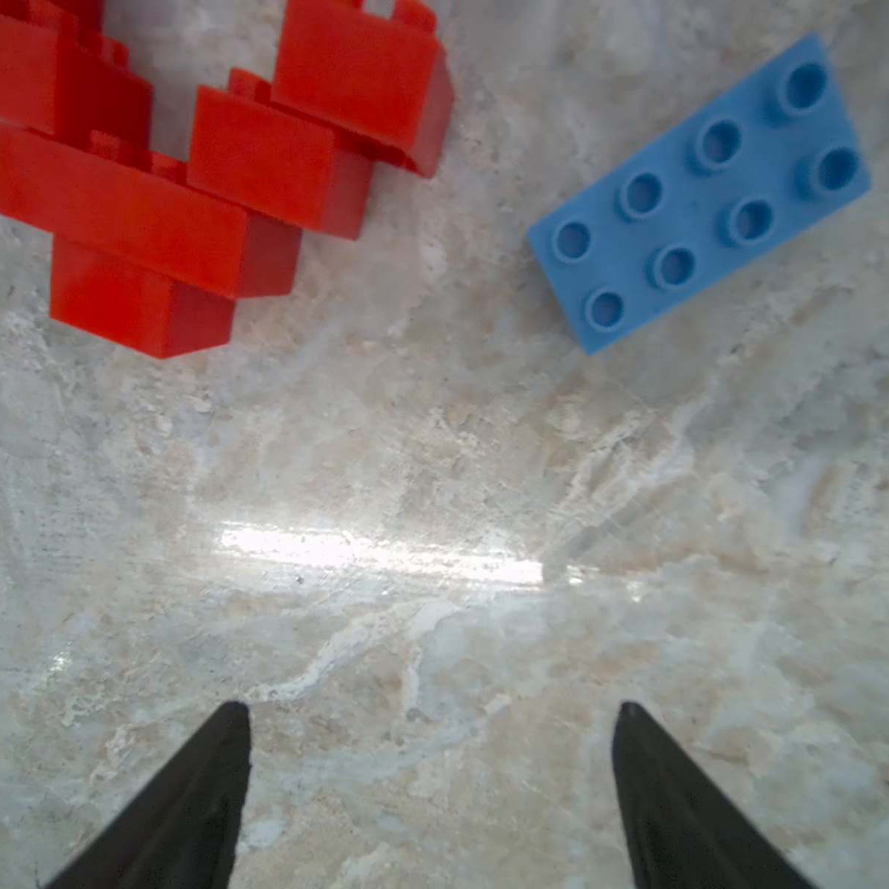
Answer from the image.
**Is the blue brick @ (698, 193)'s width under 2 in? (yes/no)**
Yes

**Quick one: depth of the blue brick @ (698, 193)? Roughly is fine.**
Somewhere near 4 in.

